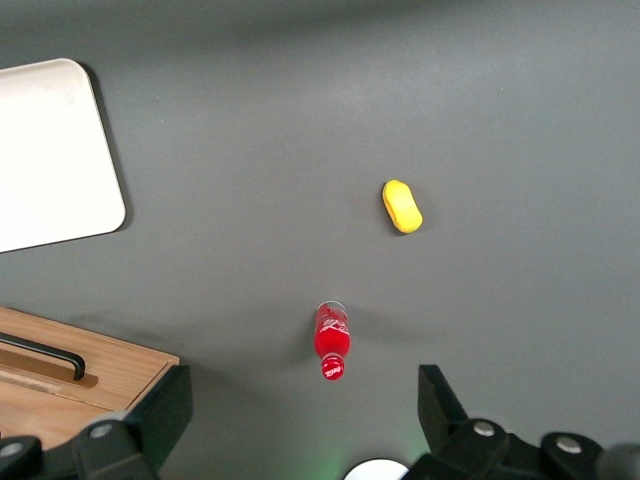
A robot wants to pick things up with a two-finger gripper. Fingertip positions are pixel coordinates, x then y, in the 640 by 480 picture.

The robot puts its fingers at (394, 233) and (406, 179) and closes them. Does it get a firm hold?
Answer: Yes

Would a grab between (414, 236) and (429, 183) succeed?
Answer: No

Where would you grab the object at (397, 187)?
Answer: [[381, 214], [416, 197]]

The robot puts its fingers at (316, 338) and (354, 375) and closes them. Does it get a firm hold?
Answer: Yes

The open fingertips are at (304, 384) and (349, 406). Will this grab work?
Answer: No

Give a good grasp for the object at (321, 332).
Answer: [[311, 343], [352, 376]]

